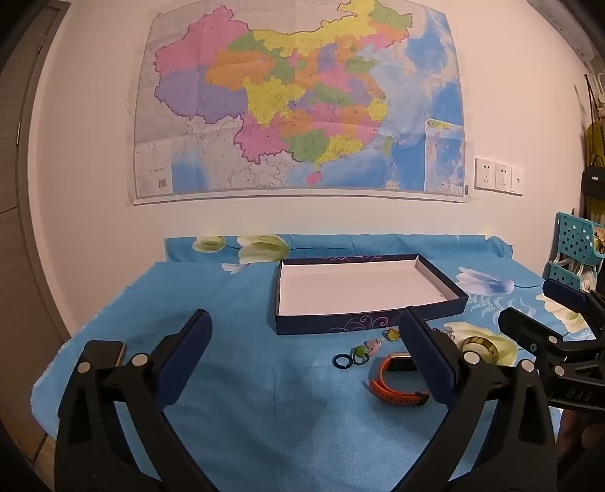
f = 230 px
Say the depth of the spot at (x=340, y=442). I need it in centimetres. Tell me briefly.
14.3 centimetres or so.
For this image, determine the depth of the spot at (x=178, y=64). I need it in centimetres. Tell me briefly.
Close to 40.6 centimetres.
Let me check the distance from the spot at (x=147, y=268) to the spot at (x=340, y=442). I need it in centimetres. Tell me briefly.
Close to 67.7 centimetres.
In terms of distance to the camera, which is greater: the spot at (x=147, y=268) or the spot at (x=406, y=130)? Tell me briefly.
The more distant is the spot at (x=147, y=268).
